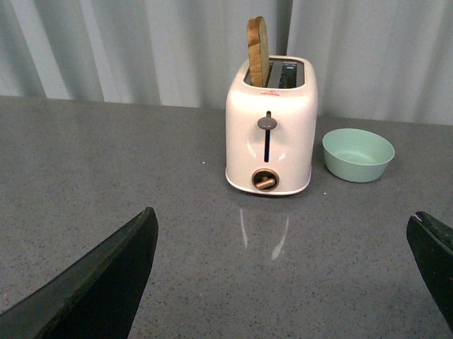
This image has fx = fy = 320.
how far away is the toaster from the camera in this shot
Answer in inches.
about 15.4 in
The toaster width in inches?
about 4.8 in
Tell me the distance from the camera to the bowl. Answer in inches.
about 23.2 in
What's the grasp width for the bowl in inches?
about 4.5 in
